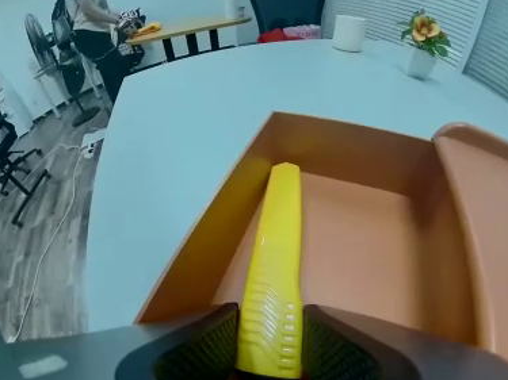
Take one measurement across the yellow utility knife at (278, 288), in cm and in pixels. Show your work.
True size: about 2.9 cm
Opposite edges: (246, 287), (300, 290)
Size in pixels = sqrt((300 - 246)^2 + (290 - 287)^2) = 54 px
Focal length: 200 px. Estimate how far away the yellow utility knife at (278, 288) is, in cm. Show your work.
Distance from the camera = focal length * true size / size in pixels = 200 * 2.9 / 54 = 10.7 cm
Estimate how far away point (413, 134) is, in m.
0.223
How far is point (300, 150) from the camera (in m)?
0.160
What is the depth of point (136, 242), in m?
0.141
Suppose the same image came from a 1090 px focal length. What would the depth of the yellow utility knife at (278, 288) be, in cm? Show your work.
Distance from the camera = focal length * true size / size in pixels = 1090 * 2.9 / 54 = 58.5 cm
